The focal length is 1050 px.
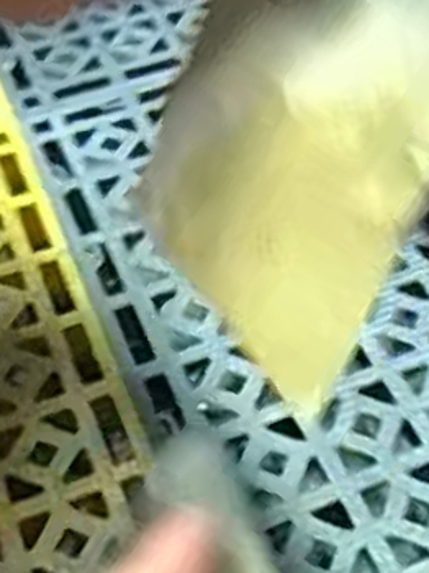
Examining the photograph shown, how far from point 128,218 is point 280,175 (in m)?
0.406

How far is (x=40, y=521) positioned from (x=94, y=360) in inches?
3.54

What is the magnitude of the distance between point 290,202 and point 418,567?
1.003ft

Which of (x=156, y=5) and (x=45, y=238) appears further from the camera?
(x=156, y=5)

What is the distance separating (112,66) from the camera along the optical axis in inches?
28.26

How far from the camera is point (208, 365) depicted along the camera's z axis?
54.6cm

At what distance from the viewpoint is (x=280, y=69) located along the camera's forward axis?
0.685ft

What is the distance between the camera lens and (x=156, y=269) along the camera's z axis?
23.30 inches

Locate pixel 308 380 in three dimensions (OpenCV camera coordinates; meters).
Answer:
(0.019, 0.019, 0.216)

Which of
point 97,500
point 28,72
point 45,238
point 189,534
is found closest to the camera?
point 189,534

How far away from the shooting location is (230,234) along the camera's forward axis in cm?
23.1

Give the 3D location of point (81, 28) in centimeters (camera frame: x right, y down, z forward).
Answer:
(-9.6, -18.5, 73.7)

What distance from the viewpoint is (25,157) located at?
0.658 meters

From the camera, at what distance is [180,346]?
21.89 inches

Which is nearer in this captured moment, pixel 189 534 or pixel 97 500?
pixel 189 534

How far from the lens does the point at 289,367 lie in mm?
219

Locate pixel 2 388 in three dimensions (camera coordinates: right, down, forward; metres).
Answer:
(-0.108, 0.051, 0.546)

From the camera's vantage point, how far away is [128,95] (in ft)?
2.279

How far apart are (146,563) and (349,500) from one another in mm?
254

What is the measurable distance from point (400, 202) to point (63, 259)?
43.0 cm

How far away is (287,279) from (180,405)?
1.056ft

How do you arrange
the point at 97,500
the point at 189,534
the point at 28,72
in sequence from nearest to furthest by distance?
the point at 189,534, the point at 97,500, the point at 28,72

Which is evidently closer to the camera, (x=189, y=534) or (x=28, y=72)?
(x=189, y=534)
